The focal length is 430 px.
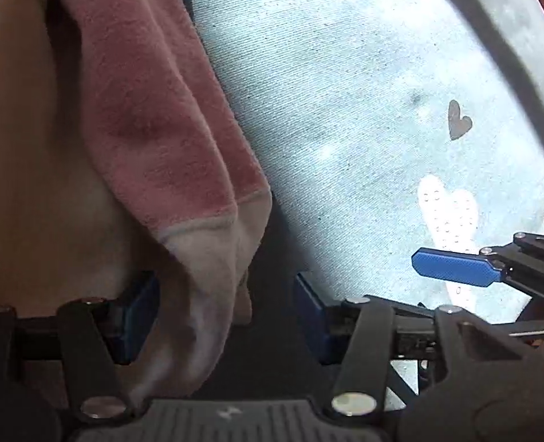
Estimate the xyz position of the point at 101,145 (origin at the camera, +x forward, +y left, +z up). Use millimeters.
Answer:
(140, 59, 26)

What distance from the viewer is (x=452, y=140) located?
0.342 metres

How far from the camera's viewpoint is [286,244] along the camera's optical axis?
0.243m

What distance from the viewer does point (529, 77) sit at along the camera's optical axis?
1.493 feet

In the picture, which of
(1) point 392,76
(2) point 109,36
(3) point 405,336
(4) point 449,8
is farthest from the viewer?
(4) point 449,8

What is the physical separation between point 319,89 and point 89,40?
169mm

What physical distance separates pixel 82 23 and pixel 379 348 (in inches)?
5.56

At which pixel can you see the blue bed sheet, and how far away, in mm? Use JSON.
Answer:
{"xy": [347, 51], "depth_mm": 288}

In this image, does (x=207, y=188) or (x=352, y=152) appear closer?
(x=207, y=188)

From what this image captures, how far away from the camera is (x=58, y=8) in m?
0.136

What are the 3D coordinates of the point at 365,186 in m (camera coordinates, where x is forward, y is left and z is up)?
(0.281, -0.063, 0.022)

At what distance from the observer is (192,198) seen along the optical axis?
14.0 centimetres

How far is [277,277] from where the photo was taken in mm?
237

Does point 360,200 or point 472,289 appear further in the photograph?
point 472,289

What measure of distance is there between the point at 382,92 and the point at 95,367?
28.6 cm

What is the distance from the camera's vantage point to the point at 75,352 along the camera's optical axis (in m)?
0.075

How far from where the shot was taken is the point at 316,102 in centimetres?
26.8

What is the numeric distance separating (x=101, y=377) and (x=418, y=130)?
30.6 cm
